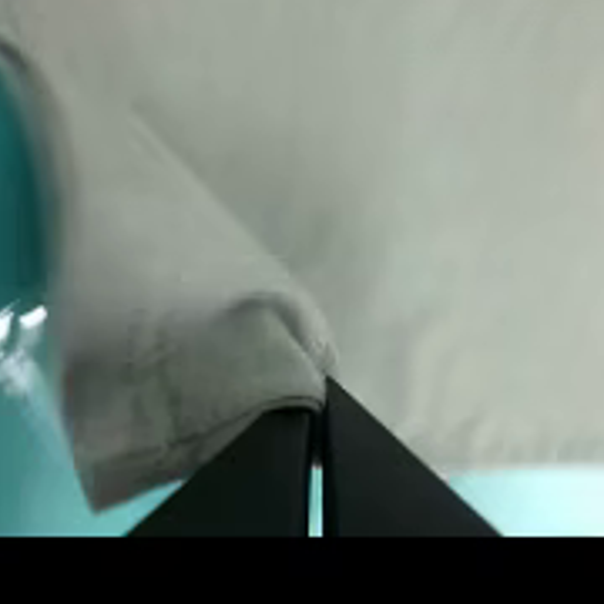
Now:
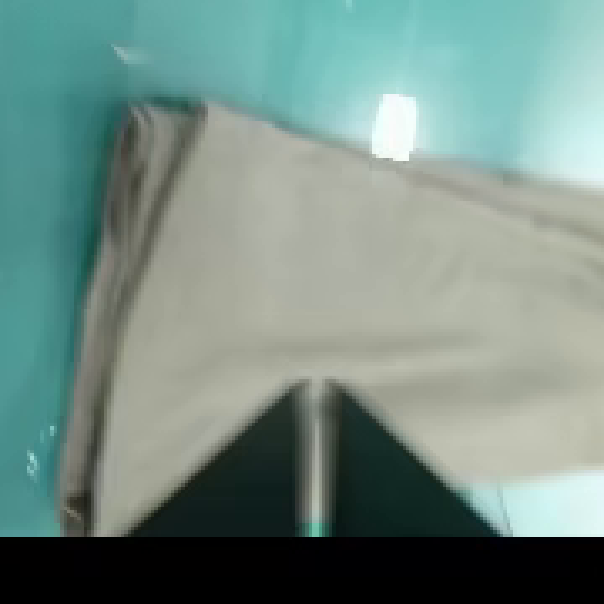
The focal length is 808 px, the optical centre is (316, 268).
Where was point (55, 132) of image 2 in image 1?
out of view
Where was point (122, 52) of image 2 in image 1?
out of view
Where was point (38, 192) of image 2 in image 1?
out of view
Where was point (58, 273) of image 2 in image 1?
out of view
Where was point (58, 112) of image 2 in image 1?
out of view
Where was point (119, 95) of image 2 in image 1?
out of view
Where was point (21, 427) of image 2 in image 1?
out of view
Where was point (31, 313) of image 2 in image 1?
out of view
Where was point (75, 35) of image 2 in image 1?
out of view
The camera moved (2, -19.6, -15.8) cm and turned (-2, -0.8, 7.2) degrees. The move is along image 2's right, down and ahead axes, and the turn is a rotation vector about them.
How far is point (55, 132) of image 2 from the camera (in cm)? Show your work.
Same point in image 1: out of view, so can't triangulate
Depth ~ 26.0 cm
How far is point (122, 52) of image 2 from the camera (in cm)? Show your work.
Same point in image 1: out of view, so can't triangulate
Depth ~ 26.5 cm
